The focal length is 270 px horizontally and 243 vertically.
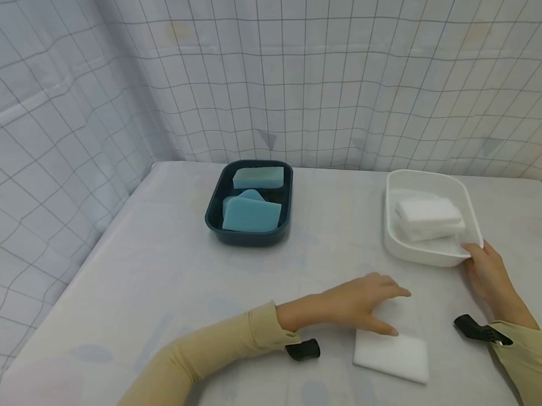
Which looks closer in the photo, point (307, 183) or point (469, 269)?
point (469, 269)

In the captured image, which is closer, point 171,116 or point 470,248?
point 470,248

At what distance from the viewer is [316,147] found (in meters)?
0.73

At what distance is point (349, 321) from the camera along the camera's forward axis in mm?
355

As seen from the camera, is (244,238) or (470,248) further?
(244,238)

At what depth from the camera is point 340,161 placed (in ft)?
2.52

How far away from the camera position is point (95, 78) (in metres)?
0.53

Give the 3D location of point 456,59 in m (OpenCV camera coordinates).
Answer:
(0.359, -0.308, 0.501)

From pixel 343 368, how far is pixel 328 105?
58.6cm

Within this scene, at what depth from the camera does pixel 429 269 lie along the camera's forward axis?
0.49 m

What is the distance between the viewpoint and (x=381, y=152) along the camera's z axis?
2.307 ft

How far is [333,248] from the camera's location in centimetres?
53.1

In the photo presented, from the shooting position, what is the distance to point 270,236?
1.838 feet

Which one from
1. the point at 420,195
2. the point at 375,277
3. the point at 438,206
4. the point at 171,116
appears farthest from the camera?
the point at 171,116

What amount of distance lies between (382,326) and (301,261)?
0.611 feet

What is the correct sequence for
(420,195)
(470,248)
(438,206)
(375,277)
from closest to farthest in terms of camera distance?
(375,277), (470,248), (438,206), (420,195)

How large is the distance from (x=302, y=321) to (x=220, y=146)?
1.804 ft

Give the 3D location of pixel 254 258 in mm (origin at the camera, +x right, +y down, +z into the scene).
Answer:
(-31, 117, 515)

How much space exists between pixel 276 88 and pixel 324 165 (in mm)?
276

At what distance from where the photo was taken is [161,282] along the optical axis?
1.591ft

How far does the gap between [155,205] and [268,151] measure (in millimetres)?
323

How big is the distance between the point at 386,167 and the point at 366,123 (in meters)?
0.16

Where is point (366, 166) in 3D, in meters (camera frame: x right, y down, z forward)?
(0.274, -0.115, 0.759)
